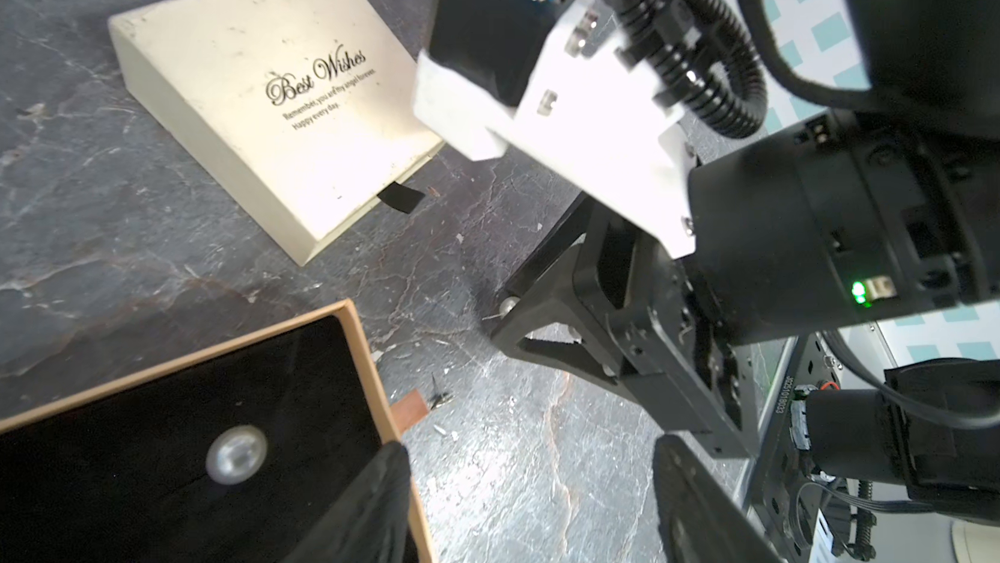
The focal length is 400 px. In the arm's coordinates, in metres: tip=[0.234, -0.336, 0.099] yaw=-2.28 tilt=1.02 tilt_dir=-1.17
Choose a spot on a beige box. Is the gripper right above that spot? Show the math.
Beige box: at (270, 69)
Going straight down, the gripper lands at: (400, 444)
Error right in the image: about -0.072 m
Error up in the image: about 0.108 m
Image right, in the arm's axes = (cos(yaw), sin(yaw)) = (cos(-2.28), sin(-2.28)) = (-0.651, -0.759)
Image up, in the arm's axes = (-sin(yaw), cos(yaw)) = (0.759, -0.651)
Move = error right * image right + error up * image up = -0.072 * (-0.651, -0.759) + 0.108 * (0.759, -0.651) = (0.129, -0.016) m
Target = tip + move = (0.234, -0.336) + (0.129, -0.016) = (0.363, -0.352) m
Length of the move = sqrt(0.129^2 + (-0.016)^2) = 0.130 m
Lined up (within 0.02 m)? 0.130 >= 0.02, so no
